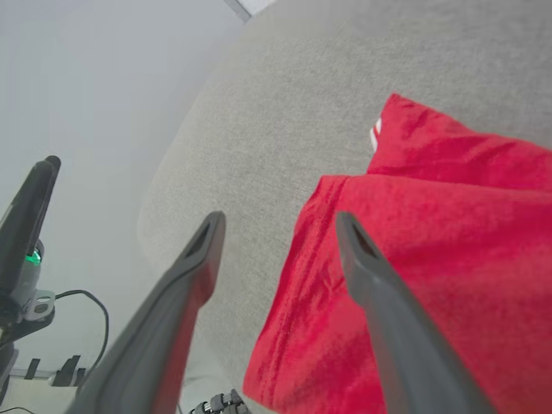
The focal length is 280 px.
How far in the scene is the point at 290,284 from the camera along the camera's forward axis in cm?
15.5

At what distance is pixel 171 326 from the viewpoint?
2.61 inches

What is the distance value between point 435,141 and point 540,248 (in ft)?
0.222

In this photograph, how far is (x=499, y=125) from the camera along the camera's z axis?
135 millimetres

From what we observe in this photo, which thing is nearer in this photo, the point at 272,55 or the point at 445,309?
the point at 445,309

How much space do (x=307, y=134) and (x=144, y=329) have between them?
0.197m

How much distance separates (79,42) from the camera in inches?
23.26

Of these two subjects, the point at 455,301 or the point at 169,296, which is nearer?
the point at 169,296

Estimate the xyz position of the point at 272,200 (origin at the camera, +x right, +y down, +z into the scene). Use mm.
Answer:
(-3, -5, 232)

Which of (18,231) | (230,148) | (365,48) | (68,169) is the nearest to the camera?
(18,231)

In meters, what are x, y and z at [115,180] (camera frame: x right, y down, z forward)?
(-0.405, -0.066, 0.702)

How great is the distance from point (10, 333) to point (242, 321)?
0.539 feet

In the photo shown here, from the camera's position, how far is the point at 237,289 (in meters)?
0.236

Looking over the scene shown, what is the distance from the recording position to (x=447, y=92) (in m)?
0.160

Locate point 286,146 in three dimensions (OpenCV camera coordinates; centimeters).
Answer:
(0.9, -5.3, 24.5)

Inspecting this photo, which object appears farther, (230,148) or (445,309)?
(230,148)

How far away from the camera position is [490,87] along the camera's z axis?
0.473 ft

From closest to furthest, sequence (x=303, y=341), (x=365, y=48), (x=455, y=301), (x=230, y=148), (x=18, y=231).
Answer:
(x=455, y=301) < (x=303, y=341) < (x=18, y=231) < (x=365, y=48) < (x=230, y=148)

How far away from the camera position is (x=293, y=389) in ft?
0.448

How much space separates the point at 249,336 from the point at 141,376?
0.553ft

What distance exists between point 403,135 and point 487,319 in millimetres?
99

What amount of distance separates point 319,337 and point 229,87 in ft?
1.152

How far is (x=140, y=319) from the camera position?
0.215ft
